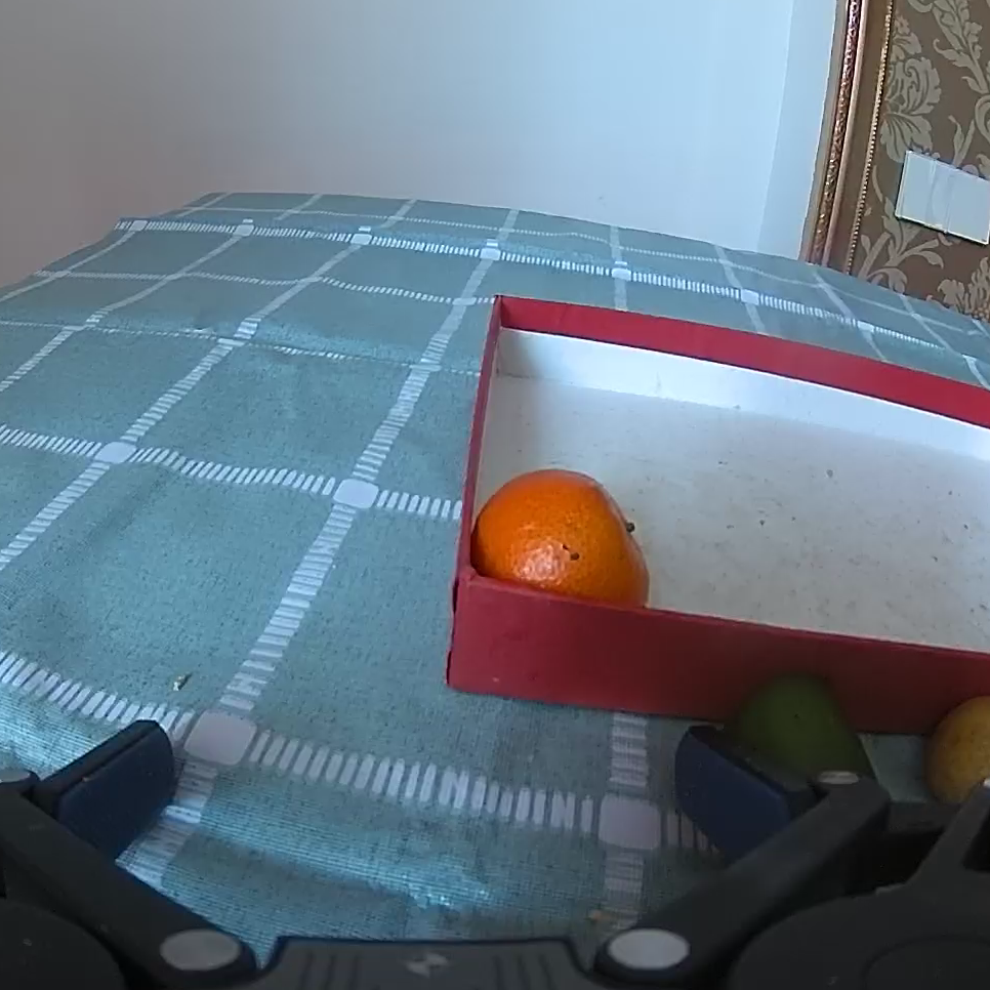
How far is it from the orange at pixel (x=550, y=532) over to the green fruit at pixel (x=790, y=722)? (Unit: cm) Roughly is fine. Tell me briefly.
Just about 6cm.
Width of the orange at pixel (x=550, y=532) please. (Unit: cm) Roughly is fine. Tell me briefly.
4cm or so.
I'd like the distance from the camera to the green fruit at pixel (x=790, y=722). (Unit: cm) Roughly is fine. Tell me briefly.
I'd say 13cm.
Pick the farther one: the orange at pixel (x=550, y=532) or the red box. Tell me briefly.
The red box is further away.
